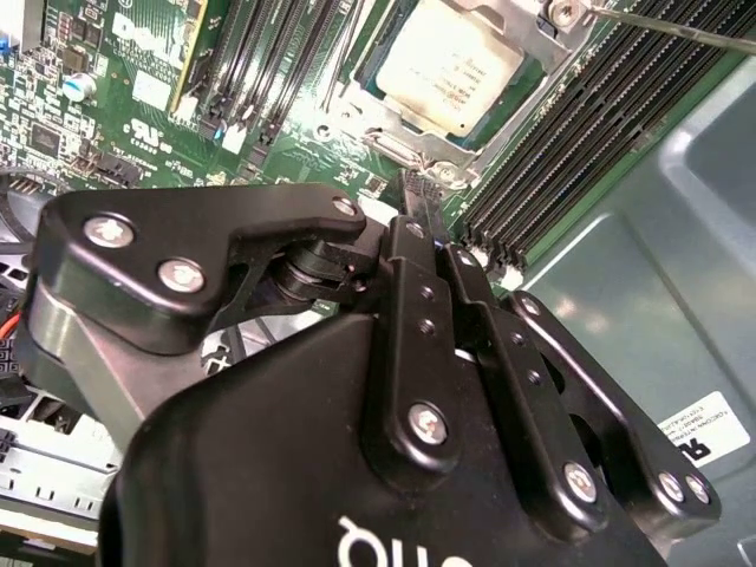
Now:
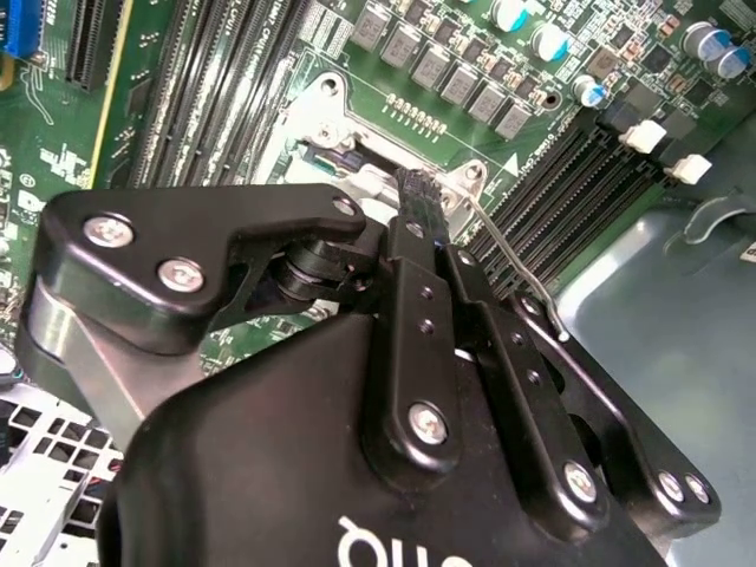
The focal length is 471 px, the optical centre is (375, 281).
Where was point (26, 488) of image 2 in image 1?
hidden
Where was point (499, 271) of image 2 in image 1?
[607, 107]
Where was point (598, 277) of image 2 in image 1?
[711, 113]
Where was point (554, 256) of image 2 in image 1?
[667, 89]
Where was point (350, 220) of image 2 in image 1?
on the gripper
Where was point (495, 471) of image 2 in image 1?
on the gripper
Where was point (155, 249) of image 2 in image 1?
on the gripper
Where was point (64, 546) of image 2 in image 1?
hidden
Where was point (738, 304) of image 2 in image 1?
out of view
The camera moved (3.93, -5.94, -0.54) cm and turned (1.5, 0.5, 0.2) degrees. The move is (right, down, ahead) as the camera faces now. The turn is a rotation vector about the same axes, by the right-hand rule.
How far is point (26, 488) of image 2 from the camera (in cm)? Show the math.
Match in image 1: hidden, so can't triangulate
Depth ≈ 24.9 cm
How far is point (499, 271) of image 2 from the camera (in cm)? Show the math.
Match in image 1: (607, 107)
Lens distortion: small
Without the rotation = (607, 107) rotated by (-1.5, -0.5, -0.2) degrees = (599, 121)
Disparity in y = 121 - 271 = -150 px
Pixels from centre = 121 - 281 = -160 px
Depth = (focal length * move down - pixels from centre * move ahead) / disparity = (471 * (-5.94) - (-160) * (-0.54)) / (-150) = (-2797.74 - 86.4) / (-150) = -2884.14 / (-150) = 19.2 cm
